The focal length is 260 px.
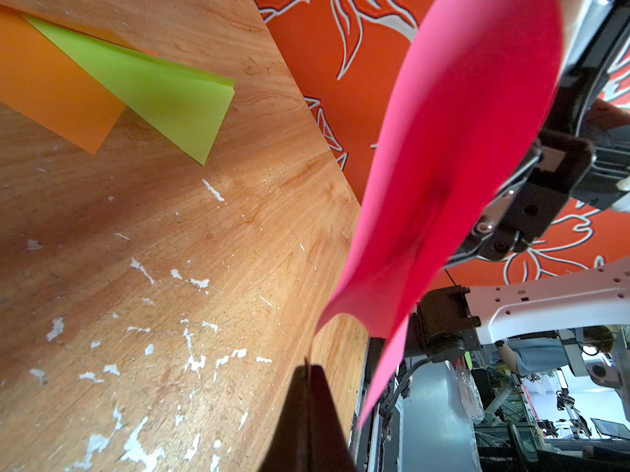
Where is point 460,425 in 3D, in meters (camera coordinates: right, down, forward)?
(0.352, 0.433, 0.668)

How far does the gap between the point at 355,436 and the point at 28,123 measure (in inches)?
15.71

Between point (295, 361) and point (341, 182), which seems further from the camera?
point (341, 182)

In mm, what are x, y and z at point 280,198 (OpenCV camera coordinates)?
(-48, -50, 363)

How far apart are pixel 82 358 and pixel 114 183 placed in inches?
4.33

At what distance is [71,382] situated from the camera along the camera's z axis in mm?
135

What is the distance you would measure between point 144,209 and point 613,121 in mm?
339

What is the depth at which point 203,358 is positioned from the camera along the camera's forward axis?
7.81 inches

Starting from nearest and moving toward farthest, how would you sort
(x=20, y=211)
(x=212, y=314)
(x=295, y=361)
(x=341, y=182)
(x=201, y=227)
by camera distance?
(x=20, y=211) < (x=212, y=314) < (x=201, y=227) < (x=295, y=361) < (x=341, y=182)

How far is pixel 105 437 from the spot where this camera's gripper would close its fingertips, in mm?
129

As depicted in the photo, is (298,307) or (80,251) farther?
(298,307)

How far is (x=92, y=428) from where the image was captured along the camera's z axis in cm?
13.7

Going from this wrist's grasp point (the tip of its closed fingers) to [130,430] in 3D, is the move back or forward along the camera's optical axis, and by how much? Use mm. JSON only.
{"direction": "forward", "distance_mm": 53}

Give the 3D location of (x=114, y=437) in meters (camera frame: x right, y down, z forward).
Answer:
(-0.110, 0.103, 0.143)

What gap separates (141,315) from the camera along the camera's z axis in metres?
0.173

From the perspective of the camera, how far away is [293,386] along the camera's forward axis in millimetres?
83

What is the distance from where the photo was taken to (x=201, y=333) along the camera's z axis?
0.203 meters

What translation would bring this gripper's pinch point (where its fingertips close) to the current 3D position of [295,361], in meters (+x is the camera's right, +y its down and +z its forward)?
(-0.018, 0.074, 0.180)

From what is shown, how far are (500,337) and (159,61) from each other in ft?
1.753

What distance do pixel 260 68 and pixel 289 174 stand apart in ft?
0.653

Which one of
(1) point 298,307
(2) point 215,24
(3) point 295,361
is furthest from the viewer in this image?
(2) point 215,24

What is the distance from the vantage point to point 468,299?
16.37 inches

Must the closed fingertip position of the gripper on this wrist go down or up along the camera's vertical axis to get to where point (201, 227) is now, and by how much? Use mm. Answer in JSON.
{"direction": "up", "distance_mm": 55}

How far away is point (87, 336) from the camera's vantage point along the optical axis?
146 mm

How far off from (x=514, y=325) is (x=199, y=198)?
1.426 feet

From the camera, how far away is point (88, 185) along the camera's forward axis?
0.562 ft
